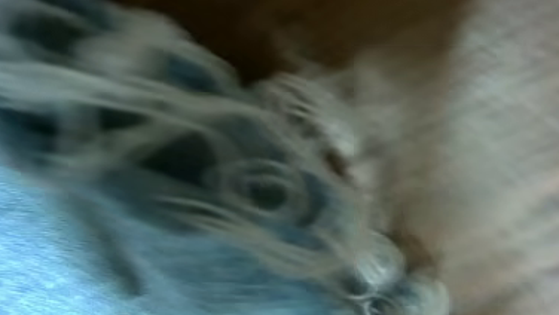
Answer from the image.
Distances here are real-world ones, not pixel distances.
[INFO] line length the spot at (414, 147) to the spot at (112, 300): 69 millimeters.
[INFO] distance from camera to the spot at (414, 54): 63 millimeters.
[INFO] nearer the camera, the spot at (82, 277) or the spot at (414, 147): The spot at (414, 147).
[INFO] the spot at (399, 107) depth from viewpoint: 69 millimeters.
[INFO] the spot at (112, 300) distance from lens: 100 millimeters.
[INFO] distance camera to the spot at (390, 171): 77 millimeters.
